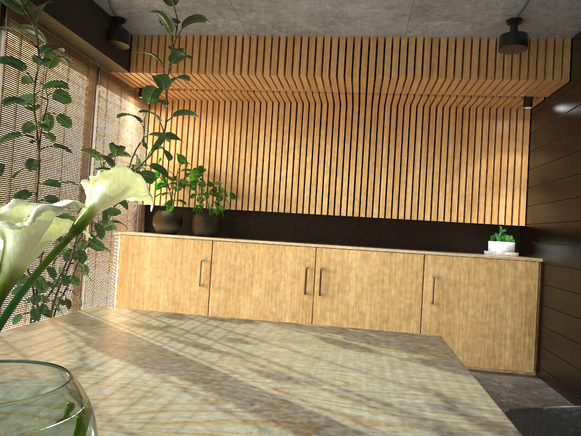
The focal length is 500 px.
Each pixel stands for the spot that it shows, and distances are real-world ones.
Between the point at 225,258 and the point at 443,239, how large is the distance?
2761 millimetres

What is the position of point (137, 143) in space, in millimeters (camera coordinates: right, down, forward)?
(-1977, -954, 6482)

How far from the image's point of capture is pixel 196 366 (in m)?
1.67

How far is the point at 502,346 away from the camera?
5505 millimetres

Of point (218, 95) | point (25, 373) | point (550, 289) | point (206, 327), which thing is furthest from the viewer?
point (218, 95)

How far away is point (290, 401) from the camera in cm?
139

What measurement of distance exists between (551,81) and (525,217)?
5.61 feet

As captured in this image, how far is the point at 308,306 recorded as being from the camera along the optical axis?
580 centimetres

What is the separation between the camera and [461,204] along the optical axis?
620 centimetres

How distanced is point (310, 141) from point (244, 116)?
93 centimetres

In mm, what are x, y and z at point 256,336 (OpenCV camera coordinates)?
(-147, 518, 2191)

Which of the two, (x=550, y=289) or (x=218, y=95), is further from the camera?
(x=218, y=95)

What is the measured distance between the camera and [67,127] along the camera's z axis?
4038mm

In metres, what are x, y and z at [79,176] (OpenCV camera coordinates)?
(-2.18, -0.43, 5.21)

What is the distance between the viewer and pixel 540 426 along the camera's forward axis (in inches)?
66.2

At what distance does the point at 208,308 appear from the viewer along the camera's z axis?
599cm

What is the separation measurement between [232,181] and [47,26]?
2985 millimetres

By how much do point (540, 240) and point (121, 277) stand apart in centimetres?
487

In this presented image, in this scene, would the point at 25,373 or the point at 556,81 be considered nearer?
the point at 25,373

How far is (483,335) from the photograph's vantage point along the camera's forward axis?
218 inches

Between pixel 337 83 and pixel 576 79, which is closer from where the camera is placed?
pixel 576 79

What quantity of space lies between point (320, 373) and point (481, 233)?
523cm

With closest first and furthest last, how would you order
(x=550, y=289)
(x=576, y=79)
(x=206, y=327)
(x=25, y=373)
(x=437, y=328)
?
(x=25, y=373) < (x=206, y=327) < (x=576, y=79) < (x=550, y=289) < (x=437, y=328)
